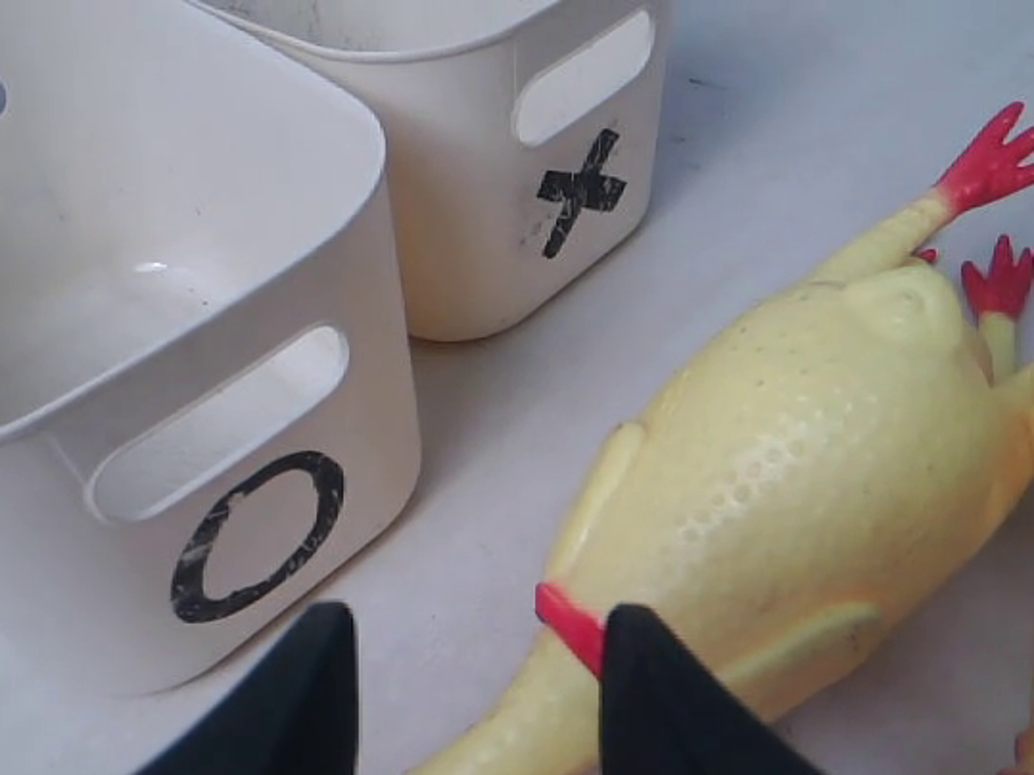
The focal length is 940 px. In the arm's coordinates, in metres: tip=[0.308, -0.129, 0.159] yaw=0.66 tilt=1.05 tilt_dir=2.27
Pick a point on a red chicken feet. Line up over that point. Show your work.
Red chicken feet: pixel (987, 173)
Spot straight below the gripper: below the image
Offset right in the image ~ 0.155 m
Offset up in the image ~ 0.198 m
Image right, in the arm's axes = (cos(yaw), sin(yaw)) = (cos(0.66), sin(0.66)) = (0.790, 0.613)
Image up, in the arm's axes = (-sin(yaw), cos(yaw)) = (-0.613, 0.790)
Move = offset right * image right + offset up * image up = 0.155 * (0.790, 0.613) + 0.198 * (-0.613, 0.790) = (0.001, 0.251) m
Target = tip + move = (0.308, -0.129) + (0.001, 0.251) = (0.309, 0.122) m
Distance to move = sqrt(0.001**2 + 0.251**2) = 0.251 m
Lined up to begin with (within 0.02 m)? 0.251 >= 0.02, so no
